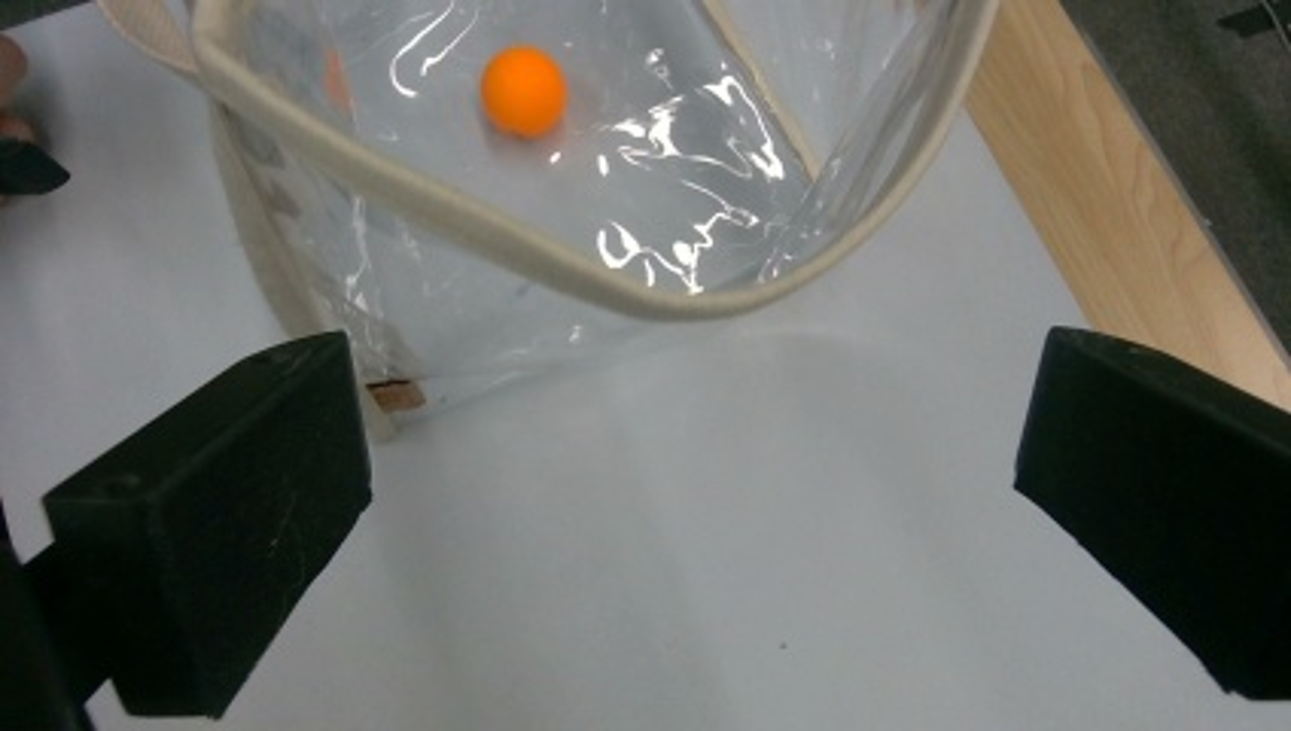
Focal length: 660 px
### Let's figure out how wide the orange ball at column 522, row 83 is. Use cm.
3.9 cm

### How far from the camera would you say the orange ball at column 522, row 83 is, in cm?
30.6 cm

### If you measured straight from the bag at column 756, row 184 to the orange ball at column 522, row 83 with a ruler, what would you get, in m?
0.122 m

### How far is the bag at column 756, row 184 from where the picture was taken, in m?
0.329 m

